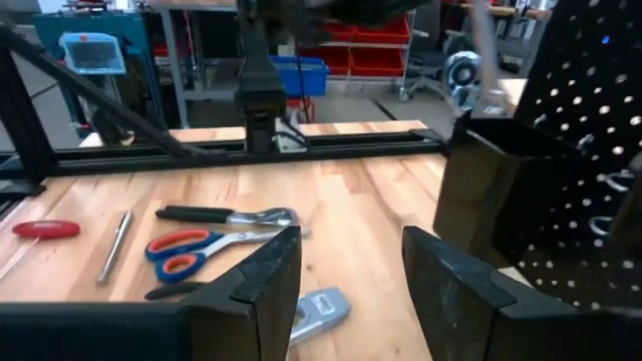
(1) Please give the horizontal and the vertical move that line up the jaws with the scissors. (Unit: inches) Reply in plain English.
Solution: 7.1 inches left and 6.2 inches down should do it.
(2) how far away is the scissors from the camera in this shot
(Unit: inches) Reply in plain English.
Solution: Maybe 15.3 inches.
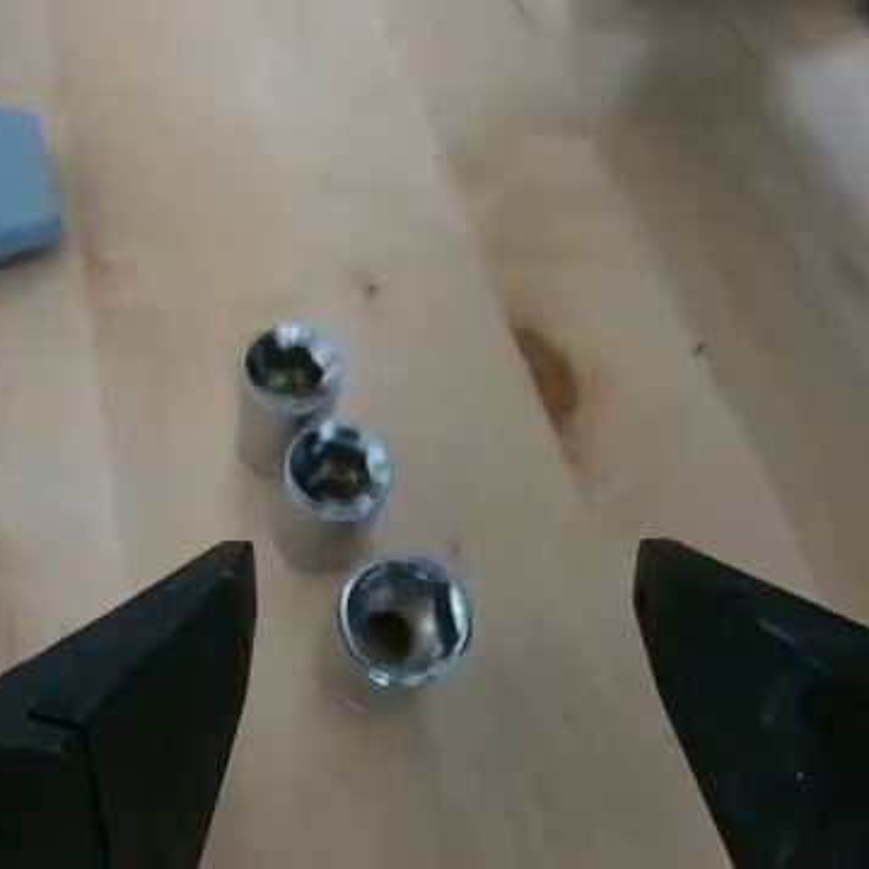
(3) Please give the horizontal and the vertical move that line up the jaws with the small silver socket at pixel 290,363. (Unit: inches) Reply in plain English.
Solution: 1.0 inches left and 0.8 inches up should do it.
(4) how far away is the small silver socket at pixel 290,363 from the camera in this shot
(Unit: inches) Reply in plain English.
Solution: Maybe 5.1 inches.
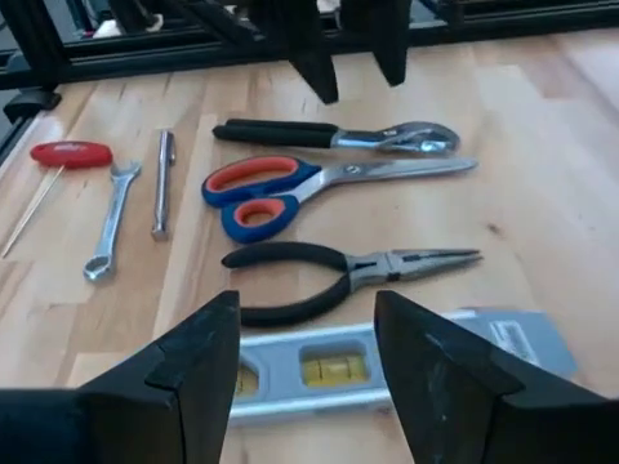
(5) how far away is the black-handled pliers at pixel 399,264 from the camera in this shot
(Unit: inches) Reply in plain English.
Solution: Maybe 9.7 inches.
